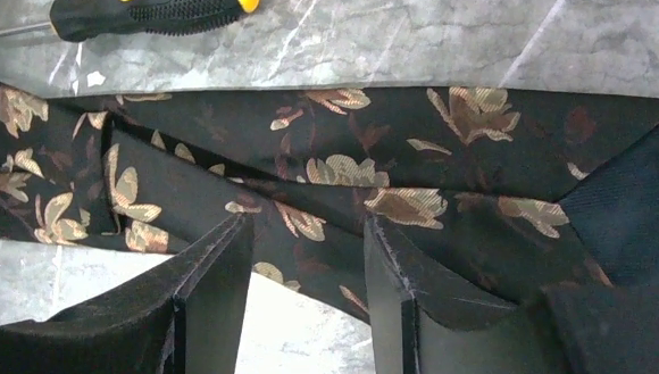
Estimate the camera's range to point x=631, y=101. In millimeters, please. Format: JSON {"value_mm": 161}
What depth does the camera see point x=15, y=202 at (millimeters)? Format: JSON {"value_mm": 213}
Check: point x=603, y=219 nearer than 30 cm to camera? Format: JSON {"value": true}
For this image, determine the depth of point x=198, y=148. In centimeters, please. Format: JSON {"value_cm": 19.4}
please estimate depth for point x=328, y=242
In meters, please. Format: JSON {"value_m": 0.185}
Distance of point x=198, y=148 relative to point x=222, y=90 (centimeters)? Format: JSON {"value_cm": 2.5}
